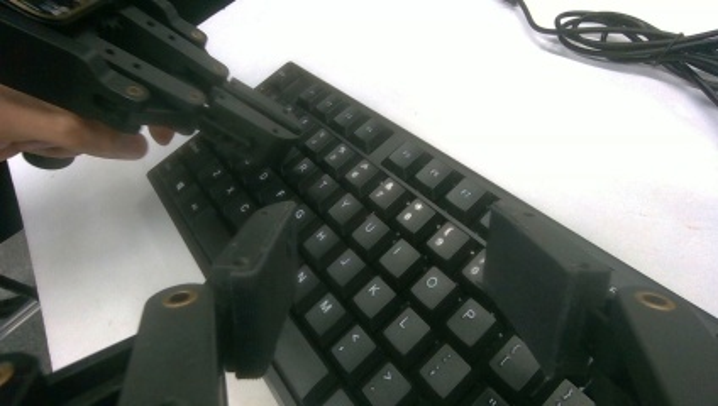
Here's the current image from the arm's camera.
the point at <314, 291> camera range (metres): 0.16
the keyboard located at <364, 220> distance from lens (metres): 0.17
the point at <27, 305> or the point at <454, 215> in front: point at <454, 215>
the point at <488, 207> depth (from camera) (metres): 0.16
the point at <568, 313> depth (metres): 0.07
dist the keyboard located at <364, 220> to the point at <488, 207> (metres): 0.06
viewer distance to the point at <561, 205> (metres): 0.17
